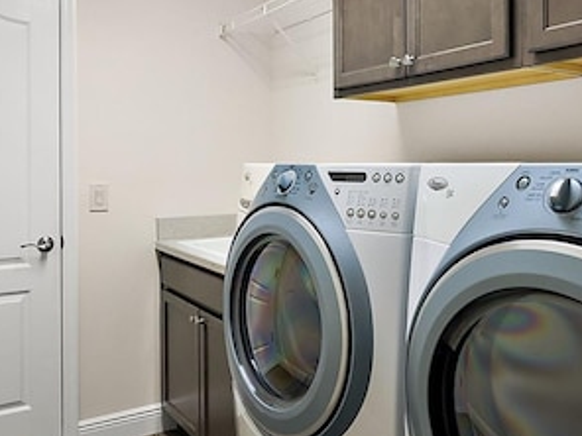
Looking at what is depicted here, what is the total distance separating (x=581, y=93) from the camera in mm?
1685

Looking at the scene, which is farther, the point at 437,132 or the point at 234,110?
the point at 234,110

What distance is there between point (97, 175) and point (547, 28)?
6.47ft

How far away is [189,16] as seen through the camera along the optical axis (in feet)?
9.21

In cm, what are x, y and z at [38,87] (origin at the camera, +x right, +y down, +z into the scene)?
(-110, -57, 242)

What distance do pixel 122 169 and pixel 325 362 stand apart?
5.46 feet

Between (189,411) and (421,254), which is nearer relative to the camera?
(421,254)

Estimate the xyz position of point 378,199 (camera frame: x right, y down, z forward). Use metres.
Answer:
(0.19, -0.05, 1.31)

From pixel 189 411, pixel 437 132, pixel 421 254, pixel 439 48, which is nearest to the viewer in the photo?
pixel 421 254

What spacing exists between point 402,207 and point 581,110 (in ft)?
2.57

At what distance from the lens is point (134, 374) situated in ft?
9.22

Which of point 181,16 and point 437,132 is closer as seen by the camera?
point 437,132

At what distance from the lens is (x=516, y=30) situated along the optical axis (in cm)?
146

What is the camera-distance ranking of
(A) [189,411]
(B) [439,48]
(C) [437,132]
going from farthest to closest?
(A) [189,411]
(C) [437,132]
(B) [439,48]

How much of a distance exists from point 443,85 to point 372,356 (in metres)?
1.00

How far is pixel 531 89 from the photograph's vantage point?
5.94ft

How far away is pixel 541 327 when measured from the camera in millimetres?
983

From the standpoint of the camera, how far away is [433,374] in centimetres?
115

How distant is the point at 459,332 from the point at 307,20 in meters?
1.98

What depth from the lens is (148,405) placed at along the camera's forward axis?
2851 millimetres

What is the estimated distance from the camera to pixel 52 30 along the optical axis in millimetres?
2432

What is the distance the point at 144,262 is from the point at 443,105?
1.56 meters

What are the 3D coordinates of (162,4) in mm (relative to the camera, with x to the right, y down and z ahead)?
(-631, -1046, 2722)
